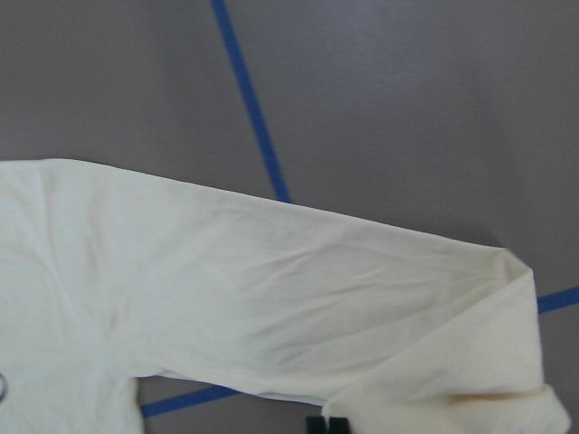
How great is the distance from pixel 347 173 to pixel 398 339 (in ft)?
0.387

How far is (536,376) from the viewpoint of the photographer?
0.233m

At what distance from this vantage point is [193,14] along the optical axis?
12.61 inches

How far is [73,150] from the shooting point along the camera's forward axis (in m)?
0.345

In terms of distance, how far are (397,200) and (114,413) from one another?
268 millimetres

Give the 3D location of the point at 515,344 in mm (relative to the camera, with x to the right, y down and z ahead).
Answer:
(127, 73, 237)

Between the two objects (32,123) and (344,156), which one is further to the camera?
(32,123)

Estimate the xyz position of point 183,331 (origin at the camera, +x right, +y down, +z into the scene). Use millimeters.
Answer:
(-81, 87, 315)

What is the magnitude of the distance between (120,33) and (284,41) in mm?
137

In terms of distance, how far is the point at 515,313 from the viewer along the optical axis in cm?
24.3

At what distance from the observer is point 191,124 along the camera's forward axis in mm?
321

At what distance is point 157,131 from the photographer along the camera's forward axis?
0.327 metres

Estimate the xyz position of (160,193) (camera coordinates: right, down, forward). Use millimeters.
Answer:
(-101, -17, 324)

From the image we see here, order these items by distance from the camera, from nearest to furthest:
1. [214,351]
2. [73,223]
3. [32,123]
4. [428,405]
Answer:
1. [428,405]
2. [214,351]
3. [73,223]
4. [32,123]

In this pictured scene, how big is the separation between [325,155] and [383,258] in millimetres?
82

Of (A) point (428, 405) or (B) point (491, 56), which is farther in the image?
(B) point (491, 56)

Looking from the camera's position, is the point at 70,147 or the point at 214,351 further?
the point at 70,147

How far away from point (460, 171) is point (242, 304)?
0.178m

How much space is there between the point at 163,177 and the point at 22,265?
0.149 meters

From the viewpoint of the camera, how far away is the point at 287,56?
30.3 cm

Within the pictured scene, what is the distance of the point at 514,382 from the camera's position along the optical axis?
0.231 meters

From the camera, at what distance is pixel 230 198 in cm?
30.9

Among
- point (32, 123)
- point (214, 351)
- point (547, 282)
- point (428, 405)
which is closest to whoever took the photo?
point (428, 405)
